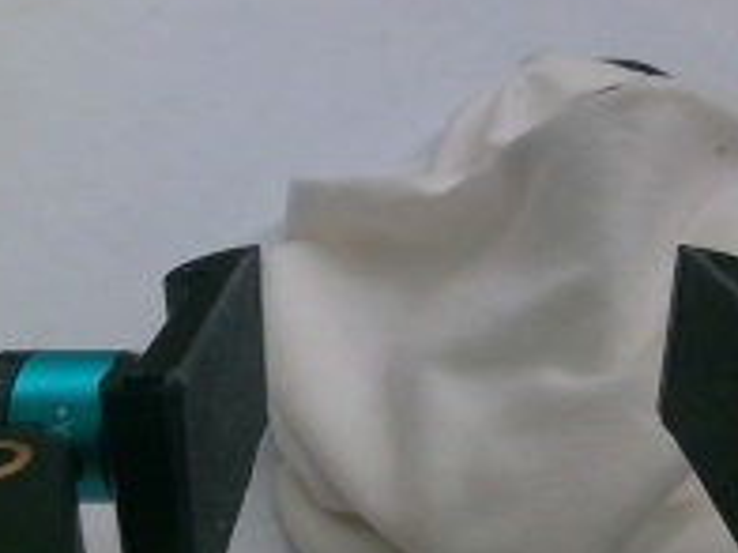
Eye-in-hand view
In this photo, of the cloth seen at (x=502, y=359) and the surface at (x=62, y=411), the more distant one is the cloth seen at (x=502, y=359).
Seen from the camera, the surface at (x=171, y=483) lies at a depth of 7.6 cm.
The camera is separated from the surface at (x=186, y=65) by 30.8 cm.
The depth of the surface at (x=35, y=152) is 26.5 cm.
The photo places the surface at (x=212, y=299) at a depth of 9.1 cm.
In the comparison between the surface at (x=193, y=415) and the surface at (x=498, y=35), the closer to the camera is the surface at (x=193, y=415).
